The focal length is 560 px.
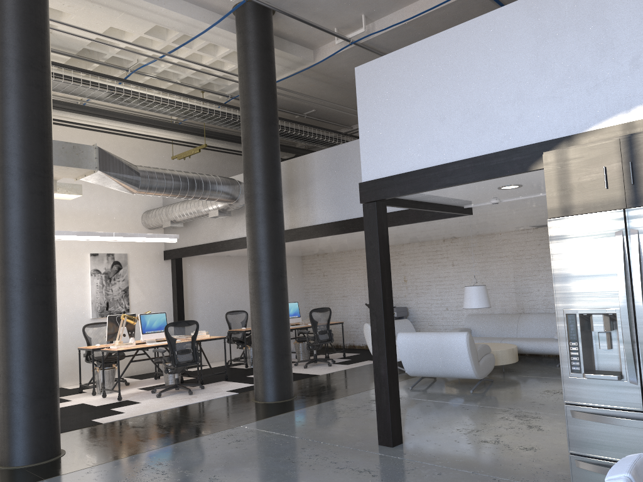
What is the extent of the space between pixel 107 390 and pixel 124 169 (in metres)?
3.38

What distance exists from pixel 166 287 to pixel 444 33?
8.26 metres

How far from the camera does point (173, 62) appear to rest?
319 inches

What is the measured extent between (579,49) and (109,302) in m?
8.96

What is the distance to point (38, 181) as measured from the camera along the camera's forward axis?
5317 mm

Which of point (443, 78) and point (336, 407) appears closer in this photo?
point (443, 78)

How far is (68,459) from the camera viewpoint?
16.9 feet

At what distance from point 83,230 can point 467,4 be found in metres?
7.45

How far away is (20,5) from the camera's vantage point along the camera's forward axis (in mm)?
5352

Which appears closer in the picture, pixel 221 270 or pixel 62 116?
pixel 62 116

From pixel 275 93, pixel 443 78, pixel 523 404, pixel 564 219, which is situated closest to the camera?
pixel 564 219

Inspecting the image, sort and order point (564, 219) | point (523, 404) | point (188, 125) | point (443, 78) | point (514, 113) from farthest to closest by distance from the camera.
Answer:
point (188, 125) > point (523, 404) > point (443, 78) > point (514, 113) > point (564, 219)

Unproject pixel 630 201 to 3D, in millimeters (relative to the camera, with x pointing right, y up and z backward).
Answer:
(1708, 268, -3074)

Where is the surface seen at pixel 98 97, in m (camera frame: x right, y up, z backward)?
(-3.46, 2.36, -8.66)

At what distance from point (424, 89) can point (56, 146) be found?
422 cm

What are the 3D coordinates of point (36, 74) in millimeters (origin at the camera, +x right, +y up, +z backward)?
(-2759, 1699, -5395)

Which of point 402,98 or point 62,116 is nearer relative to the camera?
point 402,98

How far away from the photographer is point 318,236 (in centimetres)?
830

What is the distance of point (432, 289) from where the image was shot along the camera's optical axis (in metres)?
11.5

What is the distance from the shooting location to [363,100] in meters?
5.19

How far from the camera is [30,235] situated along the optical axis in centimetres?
522

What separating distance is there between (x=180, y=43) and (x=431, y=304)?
6848mm

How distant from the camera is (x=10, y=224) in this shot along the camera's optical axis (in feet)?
17.0
